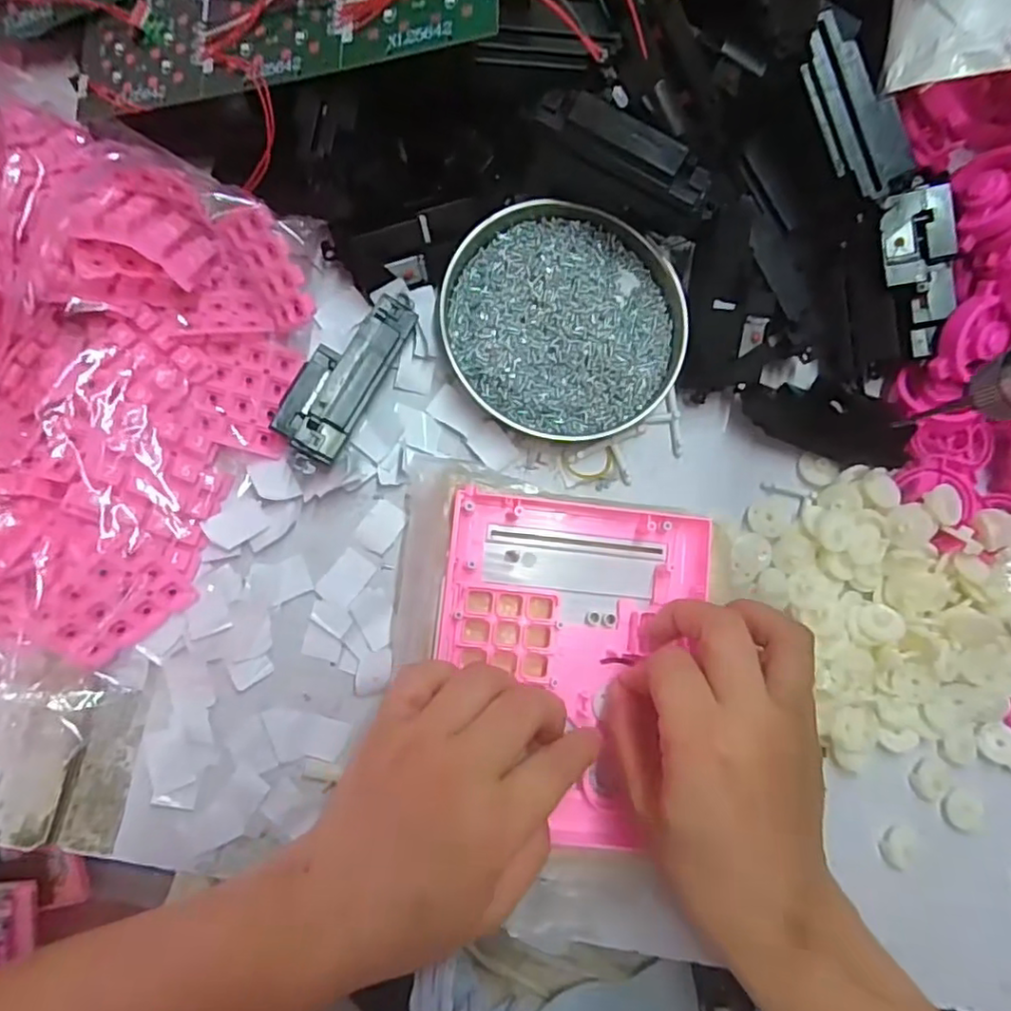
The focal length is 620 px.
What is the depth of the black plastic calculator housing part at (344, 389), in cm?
32.7
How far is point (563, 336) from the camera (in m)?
0.342
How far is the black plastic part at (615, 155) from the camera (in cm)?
31.1
